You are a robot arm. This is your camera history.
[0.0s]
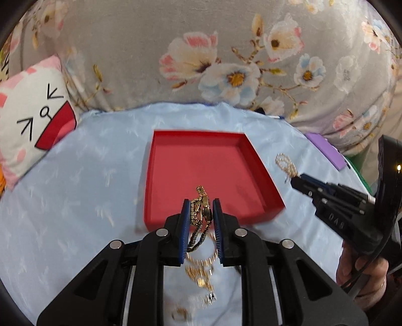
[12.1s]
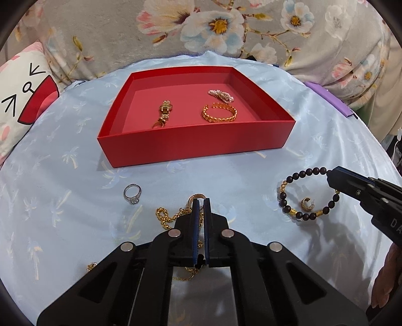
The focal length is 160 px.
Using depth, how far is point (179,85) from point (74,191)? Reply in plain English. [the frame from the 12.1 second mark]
That's roughly 309 mm.

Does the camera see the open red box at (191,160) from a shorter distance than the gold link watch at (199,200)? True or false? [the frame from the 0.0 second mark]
false

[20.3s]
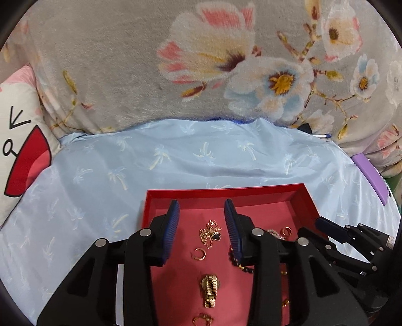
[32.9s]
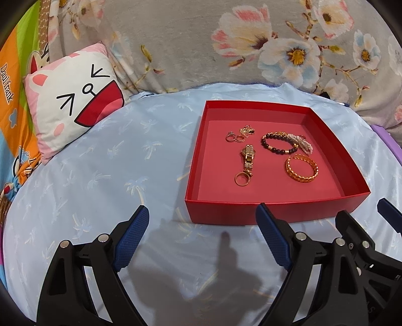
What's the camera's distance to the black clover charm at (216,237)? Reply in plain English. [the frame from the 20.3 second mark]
It's roughly 195 mm from the lens.

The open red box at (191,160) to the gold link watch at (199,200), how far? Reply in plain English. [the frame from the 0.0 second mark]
roughly 251 mm

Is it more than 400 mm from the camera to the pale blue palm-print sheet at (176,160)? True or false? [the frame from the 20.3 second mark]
false

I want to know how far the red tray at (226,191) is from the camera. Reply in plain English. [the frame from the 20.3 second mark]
I'd estimate 202 mm.

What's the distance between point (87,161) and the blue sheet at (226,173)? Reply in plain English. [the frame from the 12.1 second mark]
It's about 186 mm.

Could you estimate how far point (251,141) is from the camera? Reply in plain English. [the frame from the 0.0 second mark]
The camera is 464 mm from point (251,141).

